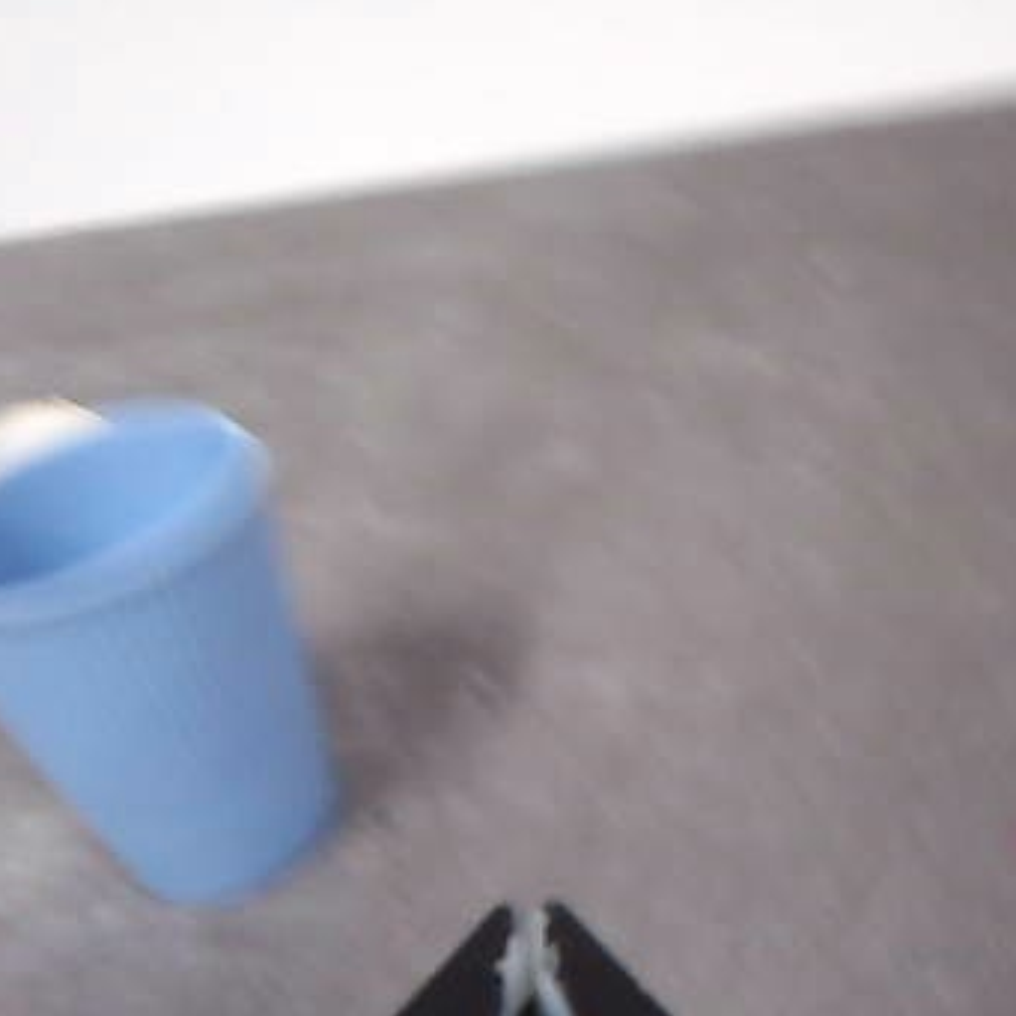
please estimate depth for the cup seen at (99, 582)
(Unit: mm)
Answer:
The cup seen at (99, 582) sits about 254 millimeters away.
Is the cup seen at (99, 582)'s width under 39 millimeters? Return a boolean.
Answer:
False
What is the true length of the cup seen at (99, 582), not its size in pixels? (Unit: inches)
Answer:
I make the cup seen at (99, 582) about 4.5 inches.
